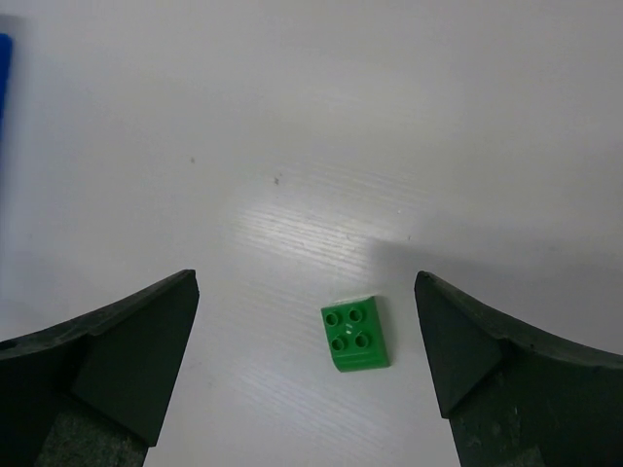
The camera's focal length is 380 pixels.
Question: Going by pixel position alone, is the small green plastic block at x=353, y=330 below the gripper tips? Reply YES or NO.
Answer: YES.

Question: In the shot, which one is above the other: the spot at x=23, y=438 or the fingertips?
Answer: The fingertips.

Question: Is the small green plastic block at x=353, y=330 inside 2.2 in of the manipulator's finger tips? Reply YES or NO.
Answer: NO.

